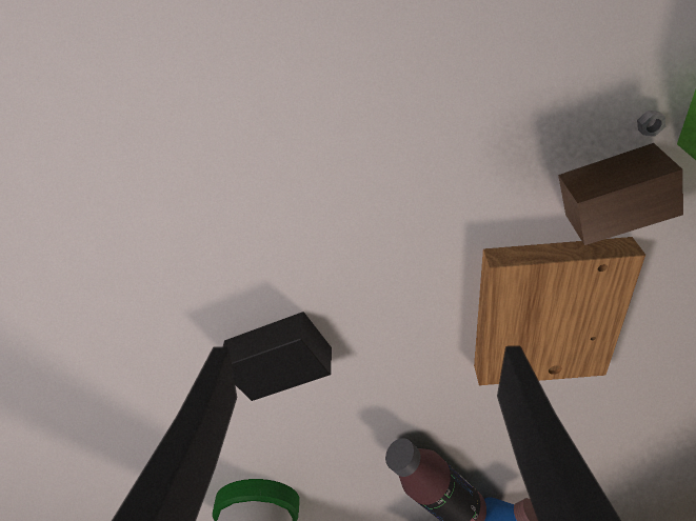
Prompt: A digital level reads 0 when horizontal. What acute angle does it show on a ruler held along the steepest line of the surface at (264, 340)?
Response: 90 degrees

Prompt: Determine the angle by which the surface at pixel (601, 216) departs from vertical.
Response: 90 degrees

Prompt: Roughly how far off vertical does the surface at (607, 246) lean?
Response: 0 degrees

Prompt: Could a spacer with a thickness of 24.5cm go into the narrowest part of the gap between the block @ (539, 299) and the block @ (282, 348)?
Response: no

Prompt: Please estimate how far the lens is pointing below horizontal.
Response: 51 degrees

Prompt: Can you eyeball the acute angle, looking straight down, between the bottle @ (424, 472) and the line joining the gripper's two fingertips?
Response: 57 degrees

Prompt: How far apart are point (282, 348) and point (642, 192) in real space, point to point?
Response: 25.5cm

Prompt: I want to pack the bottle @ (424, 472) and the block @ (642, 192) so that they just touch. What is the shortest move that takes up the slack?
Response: 25.6cm

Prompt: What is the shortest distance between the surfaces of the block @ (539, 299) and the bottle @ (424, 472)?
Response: 9.8cm

